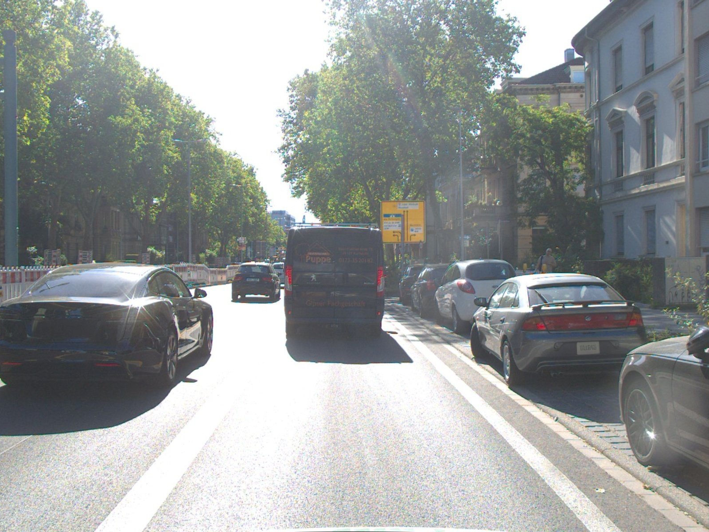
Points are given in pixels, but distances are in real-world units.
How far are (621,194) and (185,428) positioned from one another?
1196 inches

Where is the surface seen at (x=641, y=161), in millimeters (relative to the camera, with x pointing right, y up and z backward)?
(12588, 4382, -31441)

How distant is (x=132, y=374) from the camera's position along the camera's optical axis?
24.7 feet

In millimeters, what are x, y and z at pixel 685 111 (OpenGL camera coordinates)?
(11742, 5245, -25415)

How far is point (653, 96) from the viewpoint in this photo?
98.0ft

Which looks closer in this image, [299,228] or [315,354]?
[315,354]

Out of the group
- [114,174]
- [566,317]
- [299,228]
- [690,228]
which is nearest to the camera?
[566,317]

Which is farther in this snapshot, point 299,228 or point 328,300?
point 299,228

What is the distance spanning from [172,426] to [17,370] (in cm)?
194

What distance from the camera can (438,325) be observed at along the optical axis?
56.4 feet

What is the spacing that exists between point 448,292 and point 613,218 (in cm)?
2112

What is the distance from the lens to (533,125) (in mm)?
36420

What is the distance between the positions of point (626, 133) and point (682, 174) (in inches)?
210

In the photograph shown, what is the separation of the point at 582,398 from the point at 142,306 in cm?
505

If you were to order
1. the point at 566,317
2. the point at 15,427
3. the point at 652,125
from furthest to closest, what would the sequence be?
the point at 652,125, the point at 566,317, the point at 15,427

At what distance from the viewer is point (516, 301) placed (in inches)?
366

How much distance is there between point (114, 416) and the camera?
7.07 m

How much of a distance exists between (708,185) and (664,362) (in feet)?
71.4

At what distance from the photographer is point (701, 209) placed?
25109 mm

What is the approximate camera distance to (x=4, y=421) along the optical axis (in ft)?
22.1

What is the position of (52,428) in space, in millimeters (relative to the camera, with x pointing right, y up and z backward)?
(-2811, -1435, -6647)

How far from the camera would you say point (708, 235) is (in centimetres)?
2467

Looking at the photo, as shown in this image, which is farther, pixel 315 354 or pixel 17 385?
pixel 315 354
